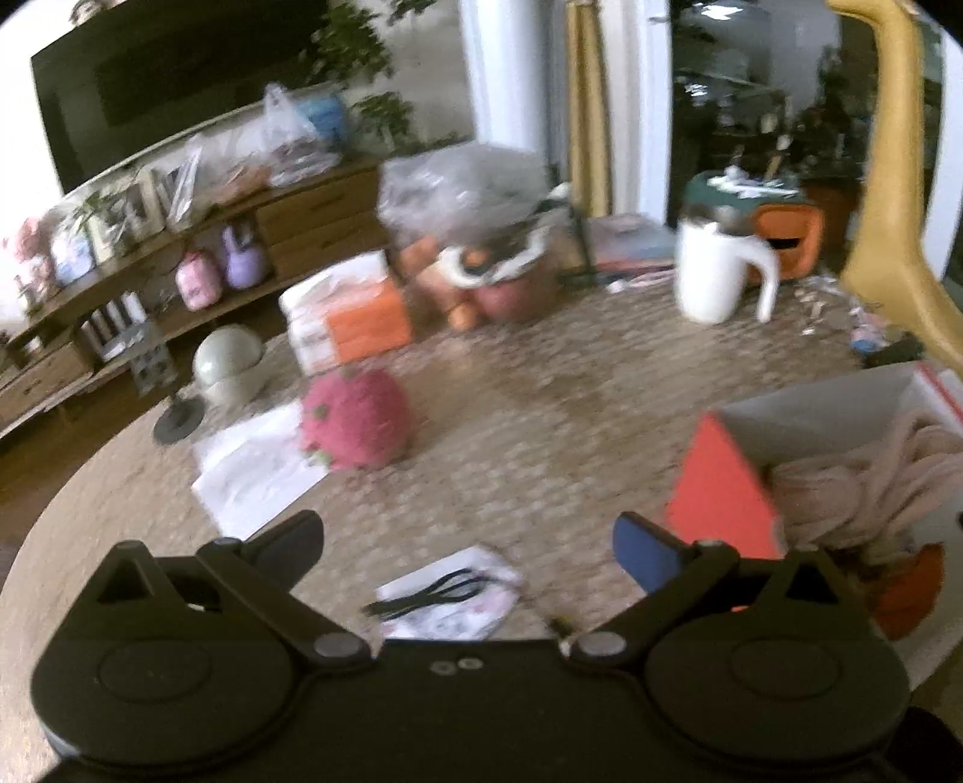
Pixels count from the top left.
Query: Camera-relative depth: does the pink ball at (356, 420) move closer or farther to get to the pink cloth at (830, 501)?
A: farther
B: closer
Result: B: closer
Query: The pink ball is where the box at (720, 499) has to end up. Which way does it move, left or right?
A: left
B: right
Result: A: left
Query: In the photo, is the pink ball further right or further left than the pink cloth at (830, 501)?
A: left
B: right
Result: A: left
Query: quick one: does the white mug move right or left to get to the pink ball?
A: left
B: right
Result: A: left
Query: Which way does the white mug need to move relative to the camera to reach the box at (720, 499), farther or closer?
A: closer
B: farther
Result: A: closer
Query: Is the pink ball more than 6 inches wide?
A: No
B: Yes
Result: A: No
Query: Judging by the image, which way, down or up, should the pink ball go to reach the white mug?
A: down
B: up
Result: B: up
